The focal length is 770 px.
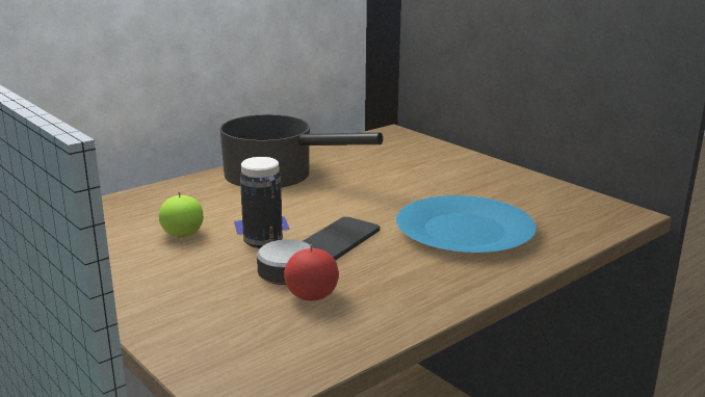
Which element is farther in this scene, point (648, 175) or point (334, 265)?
point (648, 175)

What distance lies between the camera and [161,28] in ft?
4.916

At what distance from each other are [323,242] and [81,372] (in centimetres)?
54.9

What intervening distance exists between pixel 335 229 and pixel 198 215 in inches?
8.61

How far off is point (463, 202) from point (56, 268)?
810mm

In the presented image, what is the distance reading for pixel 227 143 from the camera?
4.676 ft

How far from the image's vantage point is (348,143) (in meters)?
1.372

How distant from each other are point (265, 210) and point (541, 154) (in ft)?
2.102

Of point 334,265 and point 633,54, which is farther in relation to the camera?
point 633,54

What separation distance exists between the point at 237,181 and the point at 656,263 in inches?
31.11

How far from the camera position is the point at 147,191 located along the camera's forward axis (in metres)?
1.412

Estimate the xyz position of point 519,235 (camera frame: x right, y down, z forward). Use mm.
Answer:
(267, 59, 1218)

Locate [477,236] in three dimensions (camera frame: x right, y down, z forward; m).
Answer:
(0.203, 0.061, 1.233)

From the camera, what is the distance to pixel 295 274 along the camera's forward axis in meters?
1.014

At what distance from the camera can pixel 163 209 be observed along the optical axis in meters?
1.207

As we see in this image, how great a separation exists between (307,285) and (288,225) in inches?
11.09

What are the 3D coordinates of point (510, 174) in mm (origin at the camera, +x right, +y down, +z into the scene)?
(313, -49, 1514)

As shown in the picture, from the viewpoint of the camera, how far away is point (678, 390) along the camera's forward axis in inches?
75.05

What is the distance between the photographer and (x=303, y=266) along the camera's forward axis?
3.325ft

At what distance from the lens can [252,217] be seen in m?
1.173
